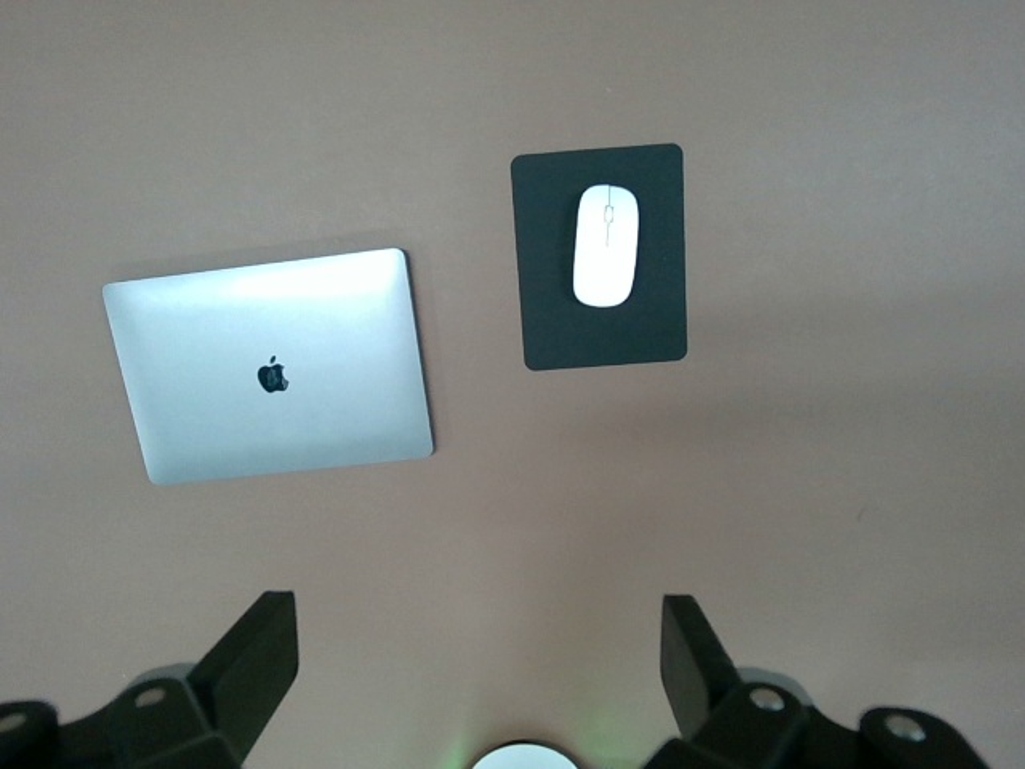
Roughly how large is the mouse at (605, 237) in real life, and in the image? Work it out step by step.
Physical size ≈ 11.2 cm
Edges: (602, 307), (609, 185)
Size in the image = sqrt((609 - 602)^2 + (307 - 185)^2) = 122 px
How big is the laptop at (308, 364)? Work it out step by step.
Physical size ≈ 30.5 cm
Edges: (127, 387), (418, 351)
Size in the image = sqrt((418 - 127)^2 + (387 - 351)^2) = 293 px
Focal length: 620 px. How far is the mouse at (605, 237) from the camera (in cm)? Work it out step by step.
Depth = focal length * physical size / size in the image = 620 * 11.2 / 122 = 56.9 cm
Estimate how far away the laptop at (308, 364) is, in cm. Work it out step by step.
Depth = focal length * physical size / size in the image = 620 * 30.5 / 293 = 64.5 cm
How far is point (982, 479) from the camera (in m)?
0.656
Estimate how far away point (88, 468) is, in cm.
65.8
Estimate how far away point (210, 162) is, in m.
0.595
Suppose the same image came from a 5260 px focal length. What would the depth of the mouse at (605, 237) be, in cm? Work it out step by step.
Depth = focal length * physical size / size in the image = 5260 * 11.2 / 122 = 482.9 cm
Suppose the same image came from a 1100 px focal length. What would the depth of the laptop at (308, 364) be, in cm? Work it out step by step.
Depth = focal length * physical size / size in the image = 1100 * 30.5 / 293 = 114.5 cm
